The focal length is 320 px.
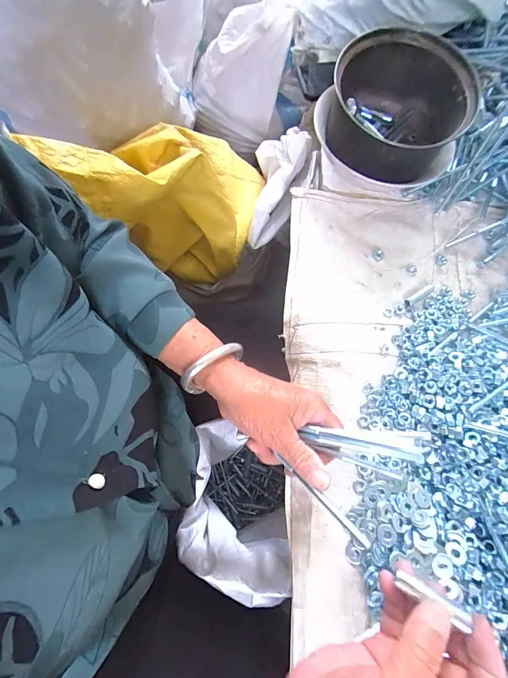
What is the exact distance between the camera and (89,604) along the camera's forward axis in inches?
8.69

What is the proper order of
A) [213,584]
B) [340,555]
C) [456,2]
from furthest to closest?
[456,2] → [213,584] → [340,555]

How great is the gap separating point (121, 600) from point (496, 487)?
38.1cm

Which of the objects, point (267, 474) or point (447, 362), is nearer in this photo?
point (447, 362)

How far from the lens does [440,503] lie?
33.3cm

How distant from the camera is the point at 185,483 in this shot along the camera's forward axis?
37.1 centimetres

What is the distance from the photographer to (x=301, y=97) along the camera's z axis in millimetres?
671

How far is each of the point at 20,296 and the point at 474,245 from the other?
20.85 inches

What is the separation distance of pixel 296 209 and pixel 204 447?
14.44 inches

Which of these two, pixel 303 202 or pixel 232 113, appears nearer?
pixel 303 202

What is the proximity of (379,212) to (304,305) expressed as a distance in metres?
0.187

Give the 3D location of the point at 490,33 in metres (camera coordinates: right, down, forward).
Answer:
(0.377, -0.488, 0.504)

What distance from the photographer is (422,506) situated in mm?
330

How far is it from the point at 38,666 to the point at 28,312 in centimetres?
22.0

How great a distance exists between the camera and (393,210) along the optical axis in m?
0.456

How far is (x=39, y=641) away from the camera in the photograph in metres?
0.194

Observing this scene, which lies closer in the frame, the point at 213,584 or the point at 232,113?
the point at 213,584

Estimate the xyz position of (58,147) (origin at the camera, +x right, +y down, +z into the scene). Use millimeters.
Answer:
(-220, -215, 355)

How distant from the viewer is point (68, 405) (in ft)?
0.704

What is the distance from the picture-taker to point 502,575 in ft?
0.994

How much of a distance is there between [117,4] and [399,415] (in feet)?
1.953

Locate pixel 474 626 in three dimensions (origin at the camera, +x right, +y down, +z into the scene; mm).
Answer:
(132, 172, 189)

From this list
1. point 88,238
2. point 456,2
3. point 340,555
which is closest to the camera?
point 88,238
